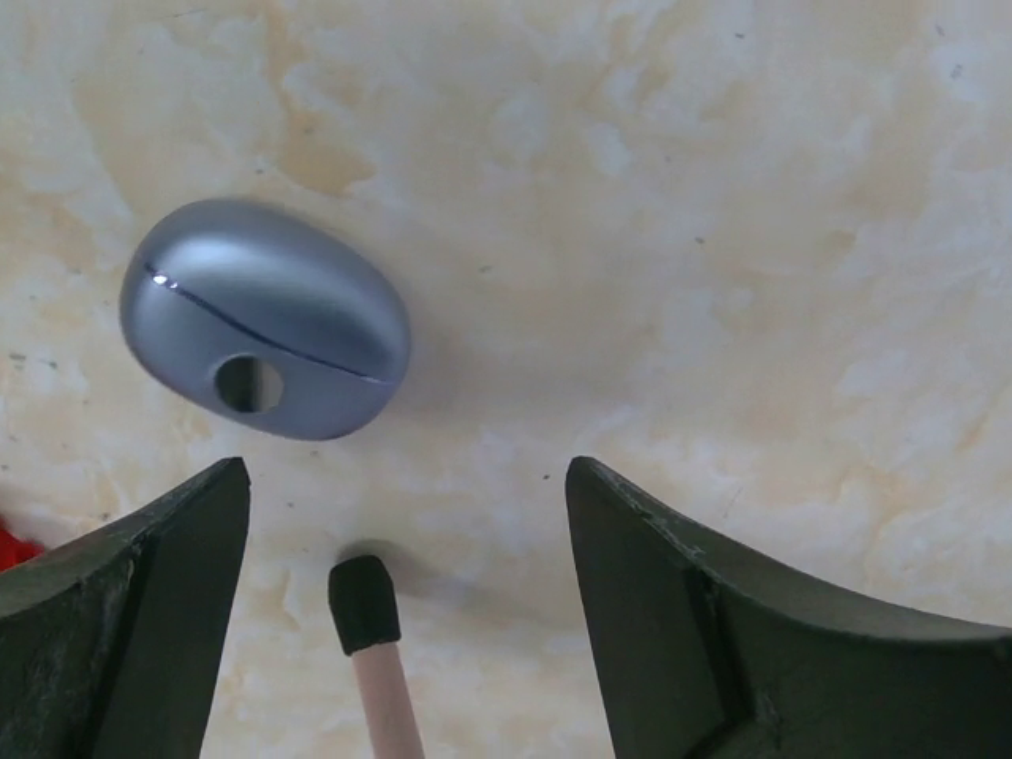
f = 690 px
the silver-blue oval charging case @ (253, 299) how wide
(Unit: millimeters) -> About 62 millimeters
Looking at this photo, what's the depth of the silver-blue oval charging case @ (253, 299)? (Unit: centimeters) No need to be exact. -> About 14 centimeters
